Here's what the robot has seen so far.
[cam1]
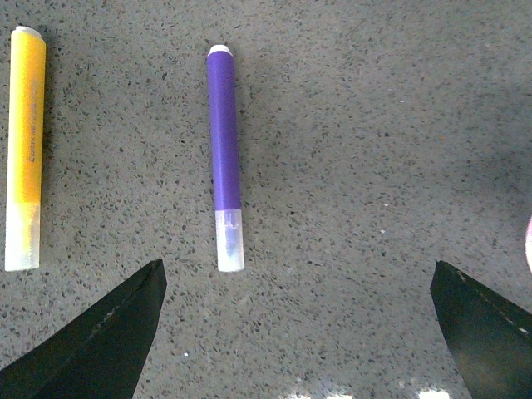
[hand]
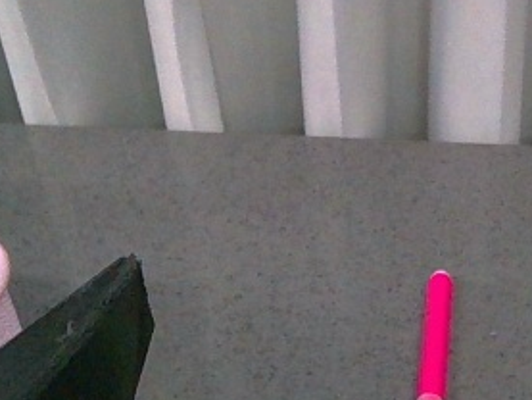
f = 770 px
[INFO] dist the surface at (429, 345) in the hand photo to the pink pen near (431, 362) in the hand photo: 0.014 metres
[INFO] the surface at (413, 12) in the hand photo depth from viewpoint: 0.612 metres
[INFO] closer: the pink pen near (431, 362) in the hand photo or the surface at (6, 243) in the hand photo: The pink pen near (431, 362) in the hand photo
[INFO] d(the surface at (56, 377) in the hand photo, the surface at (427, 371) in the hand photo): 0.362 metres
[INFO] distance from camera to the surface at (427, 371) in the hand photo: 0.421 metres
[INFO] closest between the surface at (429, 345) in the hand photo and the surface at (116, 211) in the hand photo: The surface at (429, 345) in the hand photo
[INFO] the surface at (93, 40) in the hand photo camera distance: 0.686 metres
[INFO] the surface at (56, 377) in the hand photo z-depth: 0.084 metres
